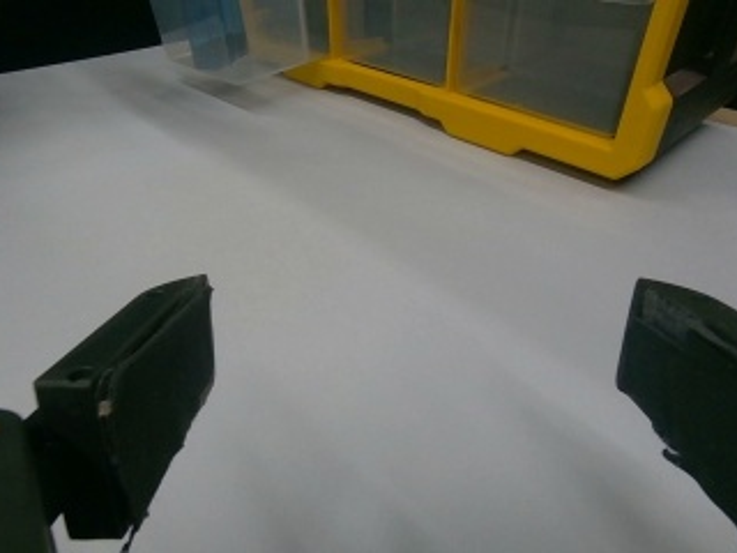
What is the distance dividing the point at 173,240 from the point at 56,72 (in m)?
0.371

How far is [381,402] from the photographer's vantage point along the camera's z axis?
166 mm

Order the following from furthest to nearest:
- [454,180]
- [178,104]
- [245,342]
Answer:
[178,104] > [454,180] > [245,342]

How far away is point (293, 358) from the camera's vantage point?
183 mm

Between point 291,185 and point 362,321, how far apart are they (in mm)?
122

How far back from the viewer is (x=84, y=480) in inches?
2.57

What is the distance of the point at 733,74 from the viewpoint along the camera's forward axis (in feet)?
0.981

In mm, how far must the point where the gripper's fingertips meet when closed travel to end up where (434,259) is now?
119

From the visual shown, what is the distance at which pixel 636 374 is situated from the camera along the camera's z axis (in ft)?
0.295

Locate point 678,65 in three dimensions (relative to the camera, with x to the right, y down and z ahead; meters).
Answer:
(0.158, -0.107, 0.254)

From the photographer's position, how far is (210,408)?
16.5 cm

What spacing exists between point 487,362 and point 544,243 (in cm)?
8.5

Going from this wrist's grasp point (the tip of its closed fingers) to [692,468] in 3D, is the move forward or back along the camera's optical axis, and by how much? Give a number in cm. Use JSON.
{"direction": "back", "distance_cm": 3.4}

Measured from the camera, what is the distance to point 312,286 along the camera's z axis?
8.45 inches

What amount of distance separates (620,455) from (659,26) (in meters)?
0.192

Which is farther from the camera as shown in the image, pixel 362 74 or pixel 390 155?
pixel 362 74

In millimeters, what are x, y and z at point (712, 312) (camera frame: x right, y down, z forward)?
(53, 6, 78)

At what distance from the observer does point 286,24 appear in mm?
364

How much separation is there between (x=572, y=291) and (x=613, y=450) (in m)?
0.076

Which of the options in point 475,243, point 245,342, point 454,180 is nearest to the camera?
point 245,342

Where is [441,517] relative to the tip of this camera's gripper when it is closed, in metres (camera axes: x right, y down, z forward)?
(0.011, 0.058, 0.022)

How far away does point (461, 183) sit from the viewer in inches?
11.24

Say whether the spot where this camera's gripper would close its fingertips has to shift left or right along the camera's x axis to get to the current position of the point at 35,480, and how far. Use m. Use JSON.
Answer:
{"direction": "left", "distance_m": 0.044}

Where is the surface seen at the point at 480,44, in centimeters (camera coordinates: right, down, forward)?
(6.8, -14.2, 30.6)

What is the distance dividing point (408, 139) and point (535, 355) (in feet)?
0.650

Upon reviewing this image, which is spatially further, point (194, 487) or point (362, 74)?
point (362, 74)

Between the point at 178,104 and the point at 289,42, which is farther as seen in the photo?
the point at 178,104
